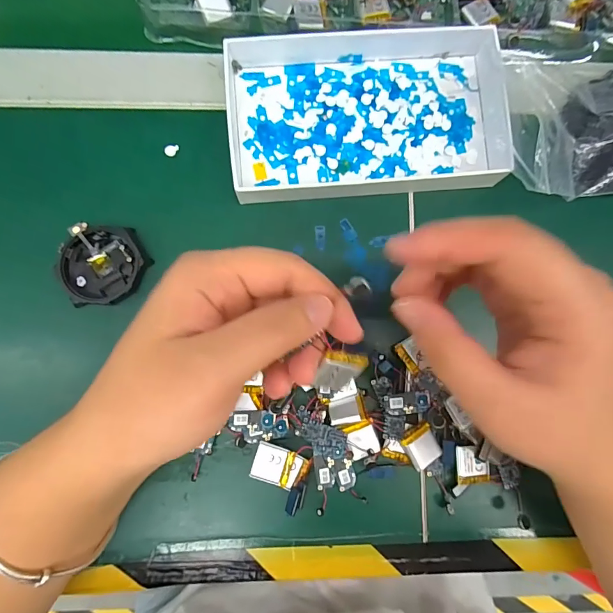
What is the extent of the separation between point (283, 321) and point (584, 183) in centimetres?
24.0

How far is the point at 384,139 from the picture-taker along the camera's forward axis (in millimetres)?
266

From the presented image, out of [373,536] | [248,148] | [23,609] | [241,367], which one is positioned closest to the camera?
[241,367]

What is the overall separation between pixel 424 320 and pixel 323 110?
182 mm

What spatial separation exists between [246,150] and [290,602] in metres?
0.349

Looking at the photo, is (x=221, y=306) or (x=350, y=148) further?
(x=350, y=148)

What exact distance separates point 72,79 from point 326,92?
0.171 meters

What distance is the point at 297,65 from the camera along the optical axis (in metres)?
0.270

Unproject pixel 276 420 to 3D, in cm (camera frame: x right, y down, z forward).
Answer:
(-1.9, 7.0, 24.2)

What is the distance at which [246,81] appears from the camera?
26.7cm

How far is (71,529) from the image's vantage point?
0.534ft

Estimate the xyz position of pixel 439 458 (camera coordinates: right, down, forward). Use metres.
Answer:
(0.083, 0.094, 0.245)

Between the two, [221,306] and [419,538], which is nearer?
[221,306]

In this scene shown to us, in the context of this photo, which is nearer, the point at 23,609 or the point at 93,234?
the point at 23,609

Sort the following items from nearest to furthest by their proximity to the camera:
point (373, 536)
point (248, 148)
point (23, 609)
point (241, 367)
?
point (241, 367) → point (23, 609) → point (373, 536) → point (248, 148)

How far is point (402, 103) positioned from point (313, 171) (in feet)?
0.254

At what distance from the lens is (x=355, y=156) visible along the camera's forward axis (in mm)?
266

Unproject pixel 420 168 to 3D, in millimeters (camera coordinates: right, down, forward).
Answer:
(77, -94, 267)

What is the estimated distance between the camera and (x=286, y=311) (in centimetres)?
14.7

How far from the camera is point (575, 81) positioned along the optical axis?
26.6 centimetres

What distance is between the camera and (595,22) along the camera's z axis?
0.286m

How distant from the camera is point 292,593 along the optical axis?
324mm

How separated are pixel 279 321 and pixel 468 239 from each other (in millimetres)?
73
